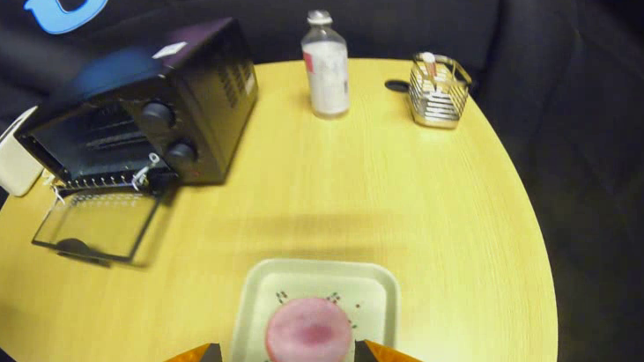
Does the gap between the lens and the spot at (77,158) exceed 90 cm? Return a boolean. false
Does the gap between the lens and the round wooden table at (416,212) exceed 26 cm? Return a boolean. true
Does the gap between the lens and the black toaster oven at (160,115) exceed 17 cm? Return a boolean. true
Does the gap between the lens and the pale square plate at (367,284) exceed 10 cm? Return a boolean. true
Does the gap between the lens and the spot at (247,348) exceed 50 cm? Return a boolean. false
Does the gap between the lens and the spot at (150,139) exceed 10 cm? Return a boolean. true
